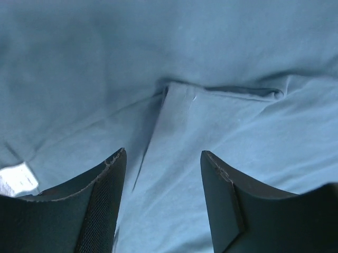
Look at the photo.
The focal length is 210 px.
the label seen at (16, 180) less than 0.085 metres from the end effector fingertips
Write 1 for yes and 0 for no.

0

